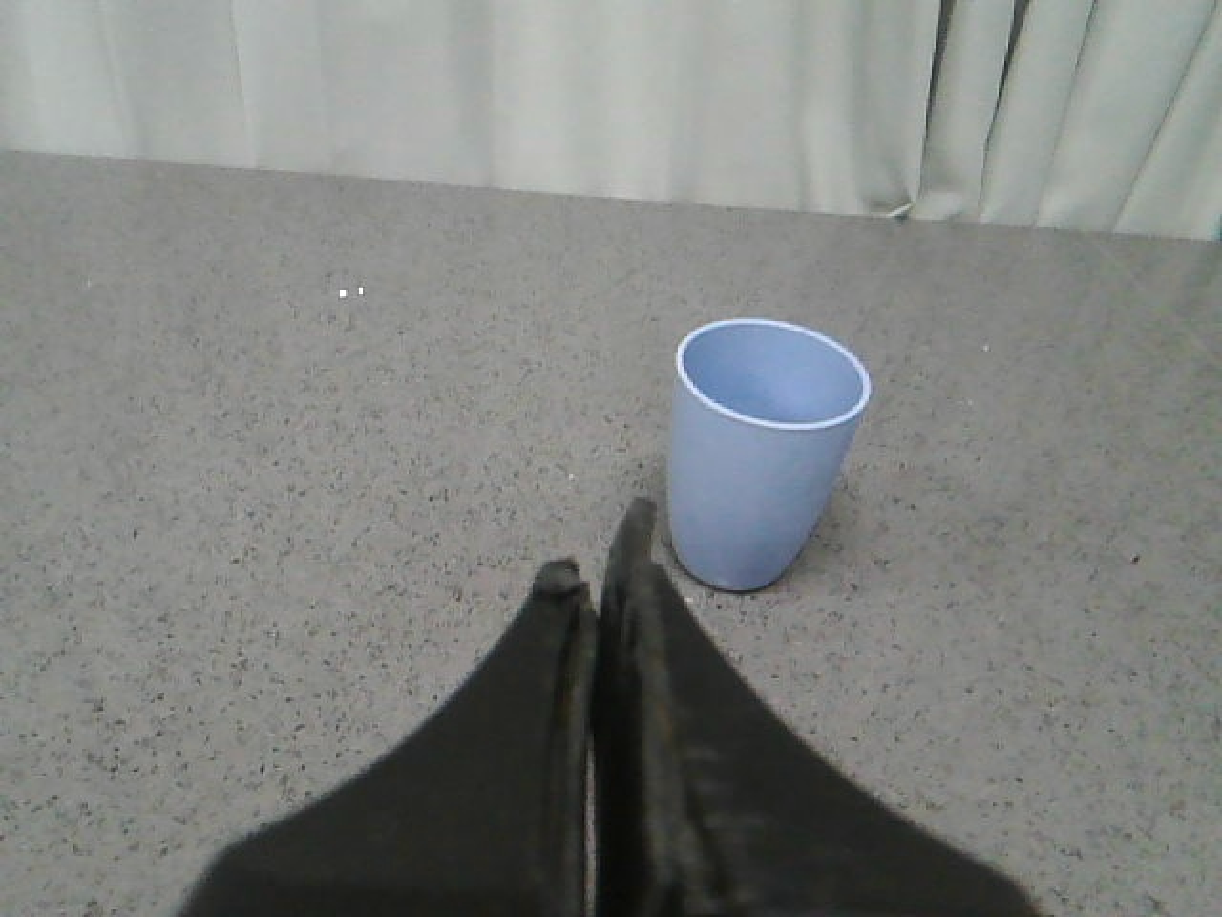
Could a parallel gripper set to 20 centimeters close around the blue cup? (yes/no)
Yes
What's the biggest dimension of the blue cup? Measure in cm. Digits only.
11.7
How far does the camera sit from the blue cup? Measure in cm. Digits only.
42.1
